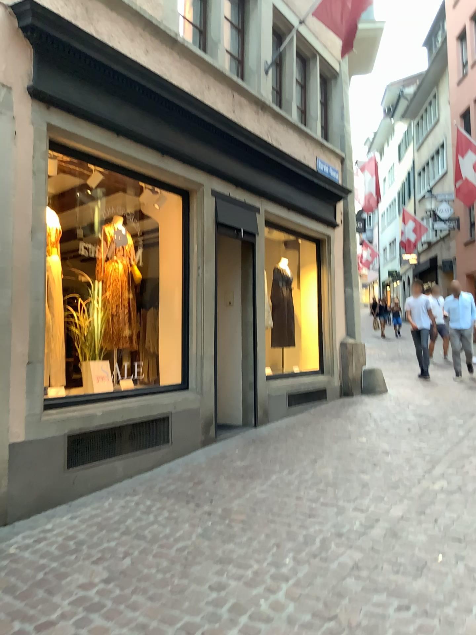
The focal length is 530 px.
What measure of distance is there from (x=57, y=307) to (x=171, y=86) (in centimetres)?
217

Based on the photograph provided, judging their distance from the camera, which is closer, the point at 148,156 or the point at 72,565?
the point at 72,565

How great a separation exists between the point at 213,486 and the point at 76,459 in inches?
40.7

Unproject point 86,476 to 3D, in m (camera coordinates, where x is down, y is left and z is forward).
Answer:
(1.23, 1.11, 3.93)

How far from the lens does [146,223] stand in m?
4.79

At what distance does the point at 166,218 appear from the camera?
4.81m

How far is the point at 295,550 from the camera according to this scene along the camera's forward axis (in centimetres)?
288

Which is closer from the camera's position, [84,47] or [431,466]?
[84,47]

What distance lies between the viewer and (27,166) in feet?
11.8

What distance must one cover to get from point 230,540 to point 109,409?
1581 mm

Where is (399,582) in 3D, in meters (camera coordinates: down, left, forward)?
(1.28, -0.76, 2.49)

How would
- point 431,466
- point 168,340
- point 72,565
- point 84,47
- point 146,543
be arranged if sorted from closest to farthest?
1. point 72,565
2. point 146,543
3. point 84,47
4. point 431,466
5. point 168,340

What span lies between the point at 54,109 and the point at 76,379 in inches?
85.0

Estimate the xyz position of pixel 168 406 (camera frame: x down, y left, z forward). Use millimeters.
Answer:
(860, 612, 4734)

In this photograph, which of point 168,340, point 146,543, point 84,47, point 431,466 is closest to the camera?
point 146,543

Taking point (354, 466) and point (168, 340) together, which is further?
point (168, 340)

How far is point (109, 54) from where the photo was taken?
3977 mm

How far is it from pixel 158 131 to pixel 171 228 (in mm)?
841

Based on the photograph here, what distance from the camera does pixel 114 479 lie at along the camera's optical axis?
4.15 m

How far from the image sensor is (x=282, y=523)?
129 inches

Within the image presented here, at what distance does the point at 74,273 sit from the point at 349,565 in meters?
3.30

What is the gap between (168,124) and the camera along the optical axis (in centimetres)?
472

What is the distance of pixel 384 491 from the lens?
3.81 meters
